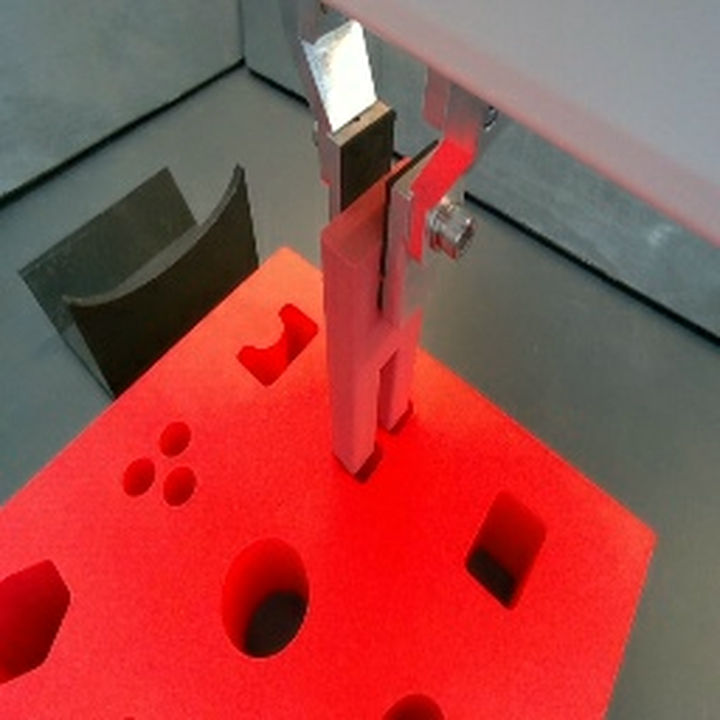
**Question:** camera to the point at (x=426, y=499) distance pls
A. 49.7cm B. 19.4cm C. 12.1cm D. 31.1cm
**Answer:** B.

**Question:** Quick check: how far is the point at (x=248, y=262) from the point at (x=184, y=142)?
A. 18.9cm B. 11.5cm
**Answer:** A.

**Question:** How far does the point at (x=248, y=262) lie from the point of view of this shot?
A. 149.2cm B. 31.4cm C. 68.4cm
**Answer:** B.

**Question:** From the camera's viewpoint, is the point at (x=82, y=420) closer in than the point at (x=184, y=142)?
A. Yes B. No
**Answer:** A.

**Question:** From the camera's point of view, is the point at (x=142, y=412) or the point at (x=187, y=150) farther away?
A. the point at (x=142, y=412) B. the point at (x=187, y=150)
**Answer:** B.

